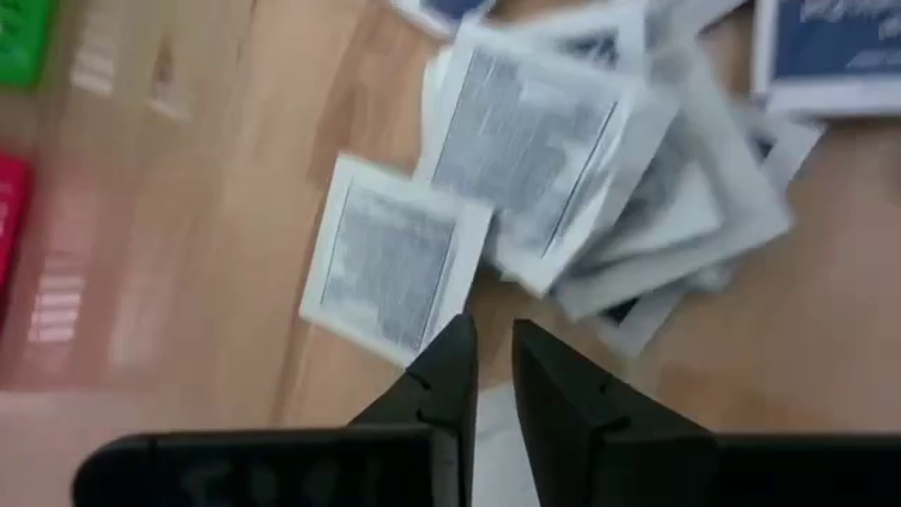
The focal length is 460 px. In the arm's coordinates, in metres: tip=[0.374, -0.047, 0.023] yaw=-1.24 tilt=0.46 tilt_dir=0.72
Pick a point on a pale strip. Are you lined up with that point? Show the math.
Pale strip: at (492, 431)
Spot straight below the gripper: (501, 332)
Gap right in the image ~ -0.002 m
Gap up in the image ~ -0.026 m
Image right, in the arm's axes = (cos(yaw), sin(yaw)) = (cos(-1.24), sin(-1.24)) = (0.325, -0.946)
Image up, in the arm's axes = (-sin(yaw), cos(yaw)) = (0.946, 0.325)
Move = gap right * image right + gap up * image up = -0.002 * (0.325, -0.946) + (-0.026) * (0.946, 0.325) = (-0.025, -0.007) m
New position = tip + move = (0.374, -0.047) + (-0.025, -0.007) = (0.349, -0.054) m
Distance to move = sqrt((-0.025)**2 + (-0.007)**2) = 0.026 m
Lined up (within 0.02 m)? 0.026 >= 0.02, so no
